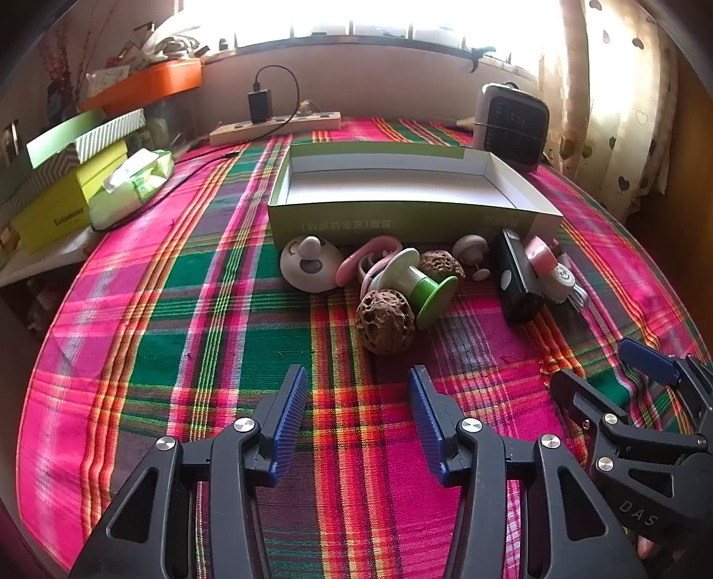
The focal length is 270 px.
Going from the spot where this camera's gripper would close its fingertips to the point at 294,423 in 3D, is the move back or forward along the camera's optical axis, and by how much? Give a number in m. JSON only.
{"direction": "back", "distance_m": 0.038}

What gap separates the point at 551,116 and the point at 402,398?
70.0 centimetres

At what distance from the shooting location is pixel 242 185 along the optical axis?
0.878 feet

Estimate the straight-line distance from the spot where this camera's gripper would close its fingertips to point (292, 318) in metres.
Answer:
0.047

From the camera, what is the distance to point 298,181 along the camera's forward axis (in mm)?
260

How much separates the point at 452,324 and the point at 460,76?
680mm

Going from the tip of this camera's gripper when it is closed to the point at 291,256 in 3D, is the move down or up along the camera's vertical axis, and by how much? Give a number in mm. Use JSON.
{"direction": "up", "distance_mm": 60}

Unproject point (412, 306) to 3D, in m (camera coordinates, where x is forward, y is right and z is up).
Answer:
(0.135, 0.029, -0.003)

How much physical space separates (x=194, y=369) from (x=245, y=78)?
667mm

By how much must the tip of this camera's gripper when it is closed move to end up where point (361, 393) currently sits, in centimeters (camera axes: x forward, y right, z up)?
(-1.0, 0.3, -0.8)

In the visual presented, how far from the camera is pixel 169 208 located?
0.245 meters

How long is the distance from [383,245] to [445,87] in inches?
24.32

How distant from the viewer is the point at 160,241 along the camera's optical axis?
203 mm

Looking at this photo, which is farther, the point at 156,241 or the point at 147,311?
the point at 156,241

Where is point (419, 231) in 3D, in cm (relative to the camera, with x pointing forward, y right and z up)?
(18.5, 4.5, 4.8)

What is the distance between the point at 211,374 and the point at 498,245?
192 mm

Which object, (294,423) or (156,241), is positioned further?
(156,241)

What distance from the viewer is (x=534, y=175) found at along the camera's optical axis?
34.6 cm

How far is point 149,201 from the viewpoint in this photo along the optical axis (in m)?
0.260

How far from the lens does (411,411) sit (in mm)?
109

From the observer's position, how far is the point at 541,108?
0.253 meters

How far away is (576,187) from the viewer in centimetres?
35.5

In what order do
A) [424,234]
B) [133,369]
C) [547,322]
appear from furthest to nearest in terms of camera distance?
[424,234] > [547,322] > [133,369]

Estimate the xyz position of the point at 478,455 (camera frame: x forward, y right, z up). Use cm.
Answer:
(6.1, 3.4, -4.2)

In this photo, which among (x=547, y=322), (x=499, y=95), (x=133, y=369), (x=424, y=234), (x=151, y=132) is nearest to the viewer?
(x=133, y=369)

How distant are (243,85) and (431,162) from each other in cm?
52.5

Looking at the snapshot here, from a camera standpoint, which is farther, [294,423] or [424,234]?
[424,234]
